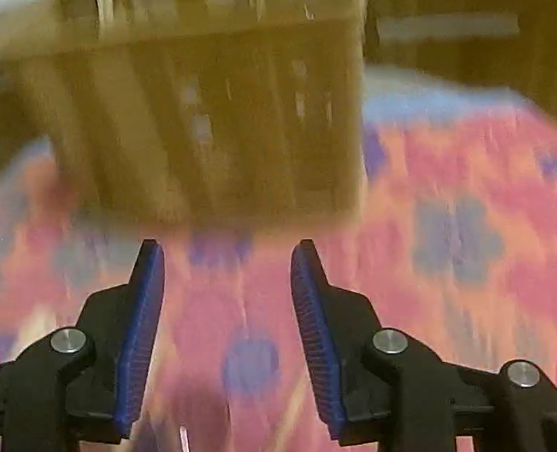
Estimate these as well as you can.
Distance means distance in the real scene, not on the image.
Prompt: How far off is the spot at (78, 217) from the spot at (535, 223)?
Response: 31.0 centimetres.

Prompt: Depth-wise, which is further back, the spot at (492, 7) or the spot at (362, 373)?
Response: The spot at (492, 7).

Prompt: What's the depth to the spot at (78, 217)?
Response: 30.5 centimetres.

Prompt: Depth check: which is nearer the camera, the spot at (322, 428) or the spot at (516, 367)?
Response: The spot at (516, 367).

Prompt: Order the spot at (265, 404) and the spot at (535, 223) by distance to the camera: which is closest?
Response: The spot at (265, 404).

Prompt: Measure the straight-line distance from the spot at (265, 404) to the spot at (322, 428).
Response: 3.1 centimetres.

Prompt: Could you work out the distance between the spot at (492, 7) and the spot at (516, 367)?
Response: 39.0 centimetres.

